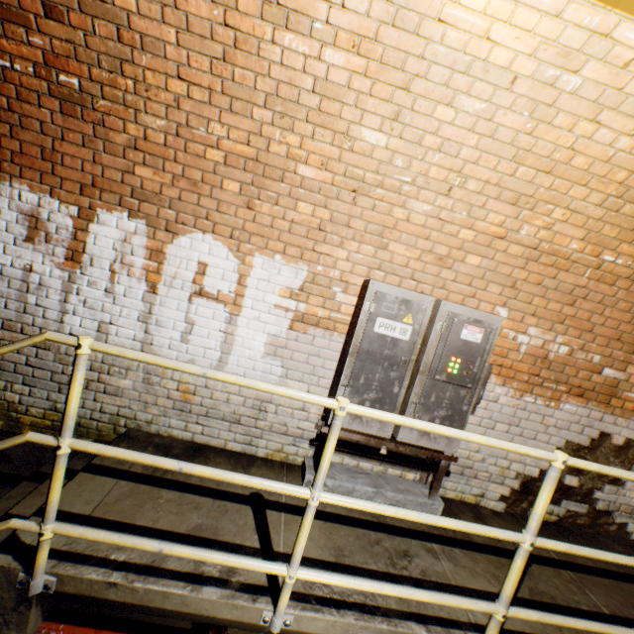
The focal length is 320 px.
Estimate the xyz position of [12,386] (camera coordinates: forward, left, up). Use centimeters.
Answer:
(285, 274, -63)

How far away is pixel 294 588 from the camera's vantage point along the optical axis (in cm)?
189

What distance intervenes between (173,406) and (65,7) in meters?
3.00

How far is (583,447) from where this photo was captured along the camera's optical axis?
10.9 ft

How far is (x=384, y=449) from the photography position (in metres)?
3.18

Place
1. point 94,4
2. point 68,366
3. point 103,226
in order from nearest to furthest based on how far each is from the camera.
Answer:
point 94,4 → point 103,226 → point 68,366

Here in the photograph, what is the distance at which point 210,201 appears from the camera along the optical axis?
8.70 feet

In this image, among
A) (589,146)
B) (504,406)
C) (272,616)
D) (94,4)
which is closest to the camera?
(272,616)

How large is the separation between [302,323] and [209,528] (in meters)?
1.69

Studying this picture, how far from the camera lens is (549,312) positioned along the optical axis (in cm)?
301

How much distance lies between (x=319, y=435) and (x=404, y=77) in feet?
9.77

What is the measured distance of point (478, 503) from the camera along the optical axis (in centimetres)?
334

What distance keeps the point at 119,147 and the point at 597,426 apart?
5.16m

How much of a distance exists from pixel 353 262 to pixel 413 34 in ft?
5.07

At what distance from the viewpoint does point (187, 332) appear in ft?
9.45

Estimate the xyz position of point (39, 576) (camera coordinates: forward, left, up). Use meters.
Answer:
(1.59, 1.39, -1.30)

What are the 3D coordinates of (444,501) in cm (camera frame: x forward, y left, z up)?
(321, -129, -187)

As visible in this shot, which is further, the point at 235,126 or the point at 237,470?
the point at 237,470

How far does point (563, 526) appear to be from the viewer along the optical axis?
11.1 ft

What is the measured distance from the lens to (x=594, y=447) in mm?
3332

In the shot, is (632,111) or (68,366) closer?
(632,111)

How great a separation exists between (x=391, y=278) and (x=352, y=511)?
2043mm
